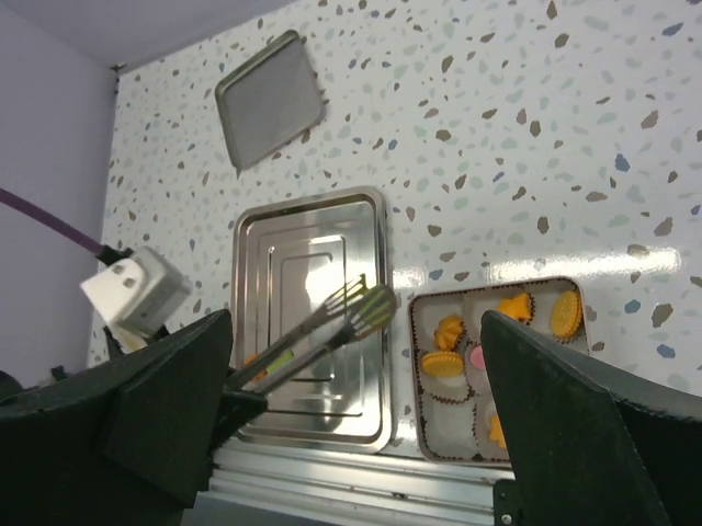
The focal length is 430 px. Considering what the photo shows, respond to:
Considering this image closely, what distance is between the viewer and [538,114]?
51.0cm

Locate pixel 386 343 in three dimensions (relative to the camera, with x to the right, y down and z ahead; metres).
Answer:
(0.034, 0.093, 0.548)

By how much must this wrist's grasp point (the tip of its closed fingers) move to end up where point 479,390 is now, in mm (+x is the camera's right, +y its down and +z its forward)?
(130, 112, 313)

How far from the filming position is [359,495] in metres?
0.53

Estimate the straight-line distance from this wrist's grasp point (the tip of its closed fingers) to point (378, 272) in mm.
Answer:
419

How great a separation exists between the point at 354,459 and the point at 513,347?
480mm

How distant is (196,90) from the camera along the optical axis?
795 mm

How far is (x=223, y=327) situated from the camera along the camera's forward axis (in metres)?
0.14

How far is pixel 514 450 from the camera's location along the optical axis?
0.12 meters

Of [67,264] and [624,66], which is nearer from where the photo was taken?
[624,66]

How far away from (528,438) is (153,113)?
930 mm

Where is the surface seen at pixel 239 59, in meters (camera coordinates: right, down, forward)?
(-0.212, -0.371, 0.756)

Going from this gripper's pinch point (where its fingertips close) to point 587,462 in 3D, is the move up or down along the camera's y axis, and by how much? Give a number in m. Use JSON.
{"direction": "down", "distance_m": 0.019}

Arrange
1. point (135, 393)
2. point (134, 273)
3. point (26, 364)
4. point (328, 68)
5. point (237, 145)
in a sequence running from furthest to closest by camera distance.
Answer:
1. point (26, 364)
2. point (237, 145)
3. point (328, 68)
4. point (134, 273)
5. point (135, 393)

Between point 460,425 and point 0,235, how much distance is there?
82.7cm

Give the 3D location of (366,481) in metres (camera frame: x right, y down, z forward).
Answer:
(0.009, 0.263, 0.532)

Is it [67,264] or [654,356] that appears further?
[67,264]

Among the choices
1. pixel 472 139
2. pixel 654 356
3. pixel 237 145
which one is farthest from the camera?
pixel 237 145

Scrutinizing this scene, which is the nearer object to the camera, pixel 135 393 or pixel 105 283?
pixel 135 393

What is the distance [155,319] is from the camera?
24.0 centimetres

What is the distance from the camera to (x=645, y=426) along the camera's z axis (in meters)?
0.06

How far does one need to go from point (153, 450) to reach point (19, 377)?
882 millimetres

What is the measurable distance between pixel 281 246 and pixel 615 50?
489mm

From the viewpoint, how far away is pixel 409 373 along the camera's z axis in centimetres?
53.1

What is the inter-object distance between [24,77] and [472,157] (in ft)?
2.78

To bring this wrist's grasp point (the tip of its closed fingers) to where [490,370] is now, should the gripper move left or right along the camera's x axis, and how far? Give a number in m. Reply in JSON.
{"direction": "right", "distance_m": 0.044}

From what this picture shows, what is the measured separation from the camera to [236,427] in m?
0.33
